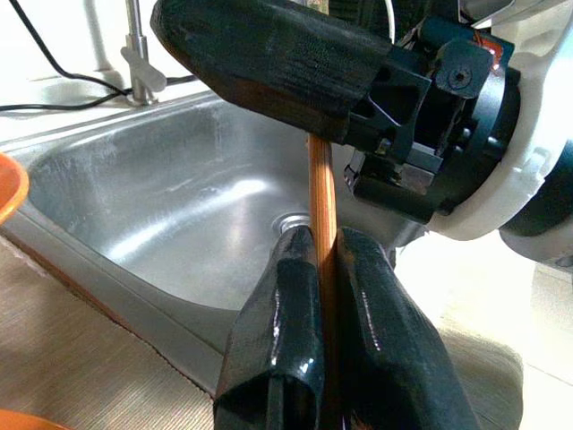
Question: The spot at pixel <491, 158> and the spot at pixel <65, 350>: which one is nearer to the camera?
Answer: the spot at pixel <491, 158>

Question: Camera-to-spot at pixel <96, 303> range? In inches, please.
Answer: 8.6 inches

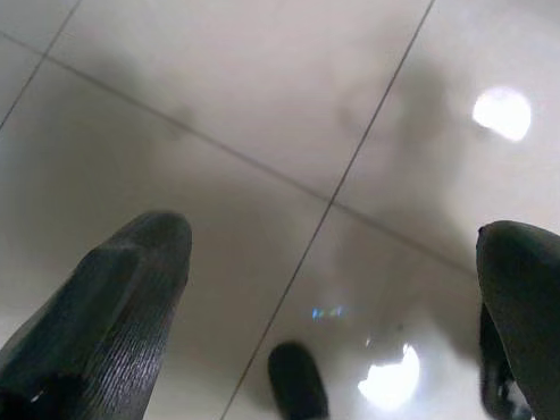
Question: The spot at pixel <130, 260> and the spot at pixel <260, 140>: which one is nearer to the camera?
Answer: the spot at pixel <130, 260>

Question: Camera-to-spot at pixel <101, 257> range? In inches, please.
Answer: 3.0 inches

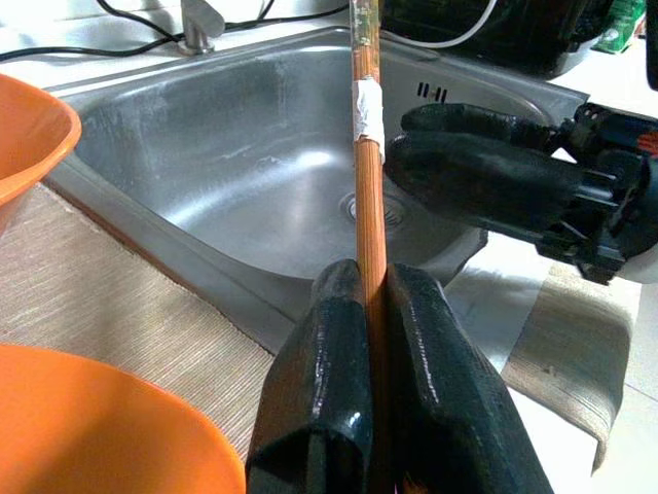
Question: The spot at pixel <265, 402> and the spot at pixel <207, 83>: which one is nearer to the camera?
Answer: the spot at pixel <265, 402>

Question: Camera-to-spot at pixel <166, 444> range? In inches, please.
Answer: 5.6 inches

